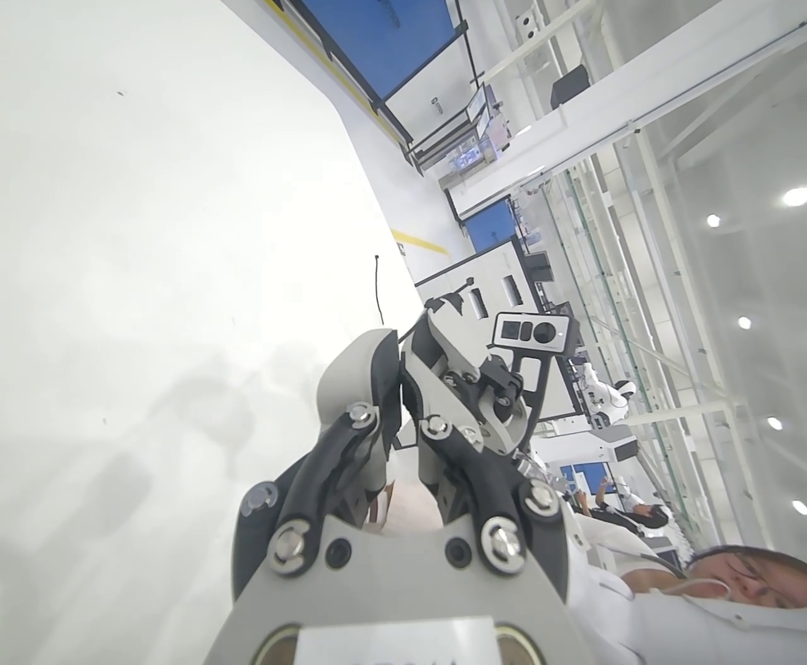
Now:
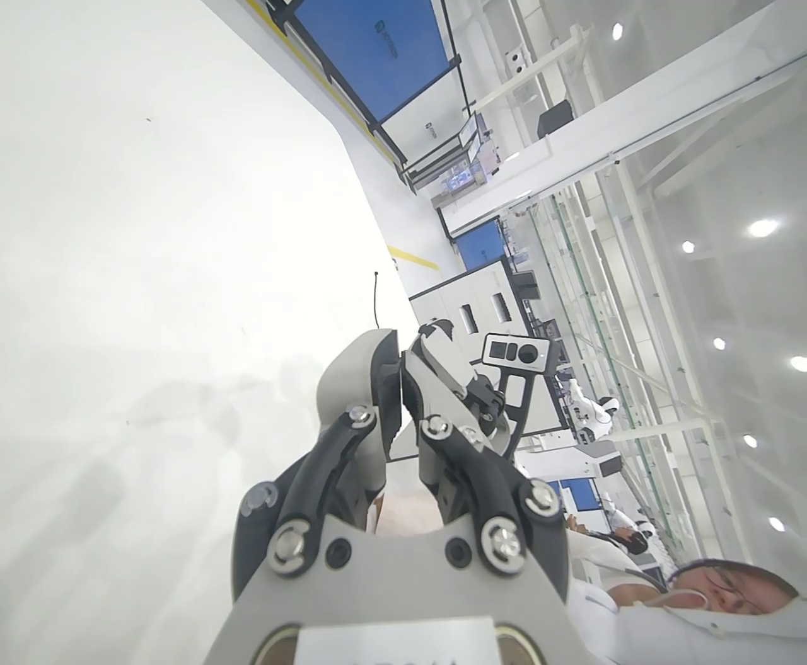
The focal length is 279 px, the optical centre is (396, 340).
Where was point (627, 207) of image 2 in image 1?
[647, 180]
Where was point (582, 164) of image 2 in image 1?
[599, 135]
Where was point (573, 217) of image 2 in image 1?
[589, 193]
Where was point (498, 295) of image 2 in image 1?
[509, 277]
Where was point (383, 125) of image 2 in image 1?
[387, 102]
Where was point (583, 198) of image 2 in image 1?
[600, 172]
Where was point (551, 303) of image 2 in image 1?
[565, 285]
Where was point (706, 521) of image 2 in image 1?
[725, 504]
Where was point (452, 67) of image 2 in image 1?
[458, 34]
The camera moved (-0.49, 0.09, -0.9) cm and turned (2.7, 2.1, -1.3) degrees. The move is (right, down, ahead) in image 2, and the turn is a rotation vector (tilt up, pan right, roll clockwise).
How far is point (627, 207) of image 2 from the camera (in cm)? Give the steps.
Match in image 1: (647, 180)
Lens distortion: small
Without the rotation = (647, 180) rotated by (-2.7, -2.1, 1.3) degrees = (627, 207)
Shift in x = 627 - 627 = 0 px, too small to triangulate
Depth by eye ≈ 332.5 cm
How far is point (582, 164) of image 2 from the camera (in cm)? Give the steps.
Match in image 1: (599, 135)
Lens distortion: small
Without the rotation = (599, 135) rotated by (-2.7, -2.1, 1.3) degrees = (582, 164)
Shift in x = 582 - 582 = 0 px, too small to triangulate
Depth by eye ≈ 247.7 cm
